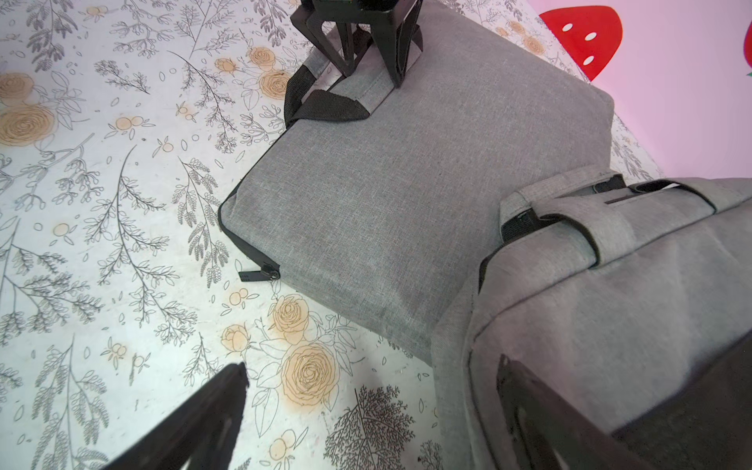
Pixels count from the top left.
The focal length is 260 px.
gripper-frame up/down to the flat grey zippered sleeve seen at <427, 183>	22 mm up
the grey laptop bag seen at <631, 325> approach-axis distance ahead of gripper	38 mm
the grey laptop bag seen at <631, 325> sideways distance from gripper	130 mm to the right
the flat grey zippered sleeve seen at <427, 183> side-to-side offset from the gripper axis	46 mm to the right
